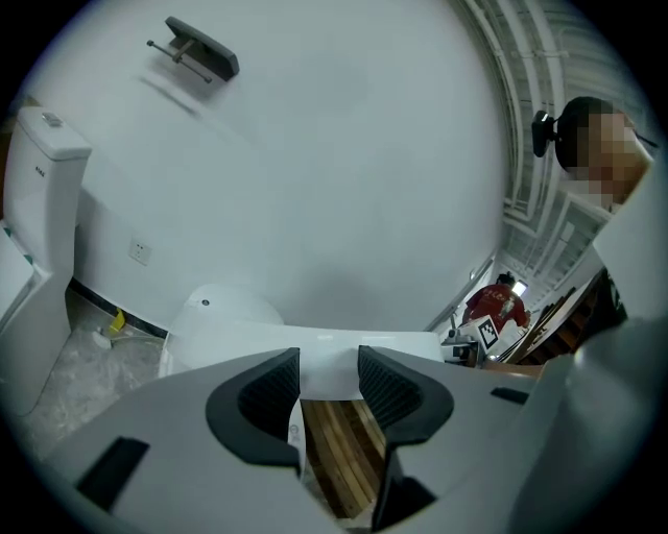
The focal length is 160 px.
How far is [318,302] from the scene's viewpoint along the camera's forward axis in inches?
31.14

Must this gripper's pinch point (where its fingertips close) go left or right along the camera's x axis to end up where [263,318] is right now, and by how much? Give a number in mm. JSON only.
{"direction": "left", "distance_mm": 255}

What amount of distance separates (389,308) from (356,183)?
2.970ft

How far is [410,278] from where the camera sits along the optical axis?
1.019m

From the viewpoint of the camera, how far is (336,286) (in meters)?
0.776

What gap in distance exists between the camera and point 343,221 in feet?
1.997

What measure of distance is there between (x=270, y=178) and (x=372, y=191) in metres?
0.380

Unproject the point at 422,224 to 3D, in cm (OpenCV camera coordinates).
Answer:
(50.0, -24.0, 79.0)

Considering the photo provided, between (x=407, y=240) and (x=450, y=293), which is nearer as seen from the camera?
(x=407, y=240)

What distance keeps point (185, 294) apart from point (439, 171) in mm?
1292

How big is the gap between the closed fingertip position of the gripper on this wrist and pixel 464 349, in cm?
28.3

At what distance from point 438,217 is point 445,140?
0.431 meters

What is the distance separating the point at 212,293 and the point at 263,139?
0.494 m

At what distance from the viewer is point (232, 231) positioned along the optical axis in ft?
1.524

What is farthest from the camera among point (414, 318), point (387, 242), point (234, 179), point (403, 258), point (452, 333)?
point (414, 318)

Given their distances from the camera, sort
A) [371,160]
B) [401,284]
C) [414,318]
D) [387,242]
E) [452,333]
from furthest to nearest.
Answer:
[414,318]
[401,284]
[387,242]
[371,160]
[452,333]

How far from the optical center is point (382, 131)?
0.463m

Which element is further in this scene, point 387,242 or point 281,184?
point 387,242

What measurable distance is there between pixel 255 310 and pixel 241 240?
25.4 cm

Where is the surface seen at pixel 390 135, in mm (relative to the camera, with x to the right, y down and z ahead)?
(225, -510, 478)

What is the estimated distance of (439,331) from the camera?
2117mm

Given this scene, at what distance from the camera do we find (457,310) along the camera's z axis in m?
1.873

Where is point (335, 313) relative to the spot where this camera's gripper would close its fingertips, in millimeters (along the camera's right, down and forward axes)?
(13, 209, 779)

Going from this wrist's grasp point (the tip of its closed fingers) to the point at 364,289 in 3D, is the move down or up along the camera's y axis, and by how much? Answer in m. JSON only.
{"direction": "down", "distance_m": 0.068}

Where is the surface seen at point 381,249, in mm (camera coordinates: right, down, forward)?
(247, -91, 765)

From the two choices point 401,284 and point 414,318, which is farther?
point 414,318

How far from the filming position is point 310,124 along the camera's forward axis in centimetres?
38.4
